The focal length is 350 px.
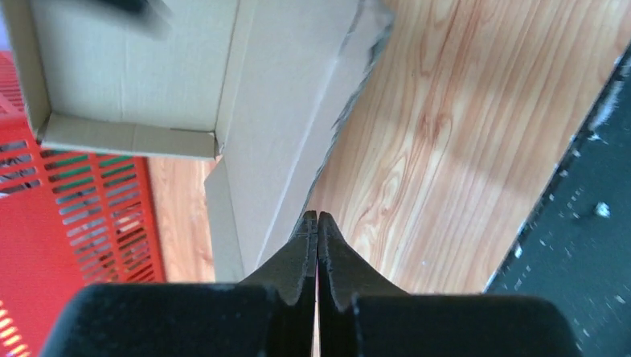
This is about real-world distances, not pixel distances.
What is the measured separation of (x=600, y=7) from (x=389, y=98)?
9.9 cm

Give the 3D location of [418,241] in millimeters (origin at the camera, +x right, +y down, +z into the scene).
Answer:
(66, 40, 221)

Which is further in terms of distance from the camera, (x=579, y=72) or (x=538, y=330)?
(x=579, y=72)

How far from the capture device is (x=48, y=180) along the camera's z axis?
0.363m

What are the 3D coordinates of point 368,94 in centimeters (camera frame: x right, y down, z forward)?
(3.2, -5.0, 20.8)

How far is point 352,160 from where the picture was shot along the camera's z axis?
0.766ft

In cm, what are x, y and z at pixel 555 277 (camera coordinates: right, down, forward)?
(12.1, 5.0, 17.1)

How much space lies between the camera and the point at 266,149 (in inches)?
7.79

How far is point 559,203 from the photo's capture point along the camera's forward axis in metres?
0.159

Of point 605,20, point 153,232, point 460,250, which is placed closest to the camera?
point 605,20

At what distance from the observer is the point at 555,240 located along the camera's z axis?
0.166 metres

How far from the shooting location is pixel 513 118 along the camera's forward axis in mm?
161

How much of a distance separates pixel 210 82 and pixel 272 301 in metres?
0.275

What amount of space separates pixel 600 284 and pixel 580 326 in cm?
2.8

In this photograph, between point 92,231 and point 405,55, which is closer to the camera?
point 405,55

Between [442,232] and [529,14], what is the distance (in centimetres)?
12.2

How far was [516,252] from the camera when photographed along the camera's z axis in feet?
0.595

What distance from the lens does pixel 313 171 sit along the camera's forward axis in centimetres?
14.6

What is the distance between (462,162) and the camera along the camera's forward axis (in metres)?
0.184

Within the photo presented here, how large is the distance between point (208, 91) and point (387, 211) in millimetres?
174

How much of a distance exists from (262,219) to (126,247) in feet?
1.230

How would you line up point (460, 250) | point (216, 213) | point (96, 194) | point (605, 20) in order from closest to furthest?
point (605, 20) < point (460, 250) < point (216, 213) < point (96, 194)

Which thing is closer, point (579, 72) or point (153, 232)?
point (579, 72)
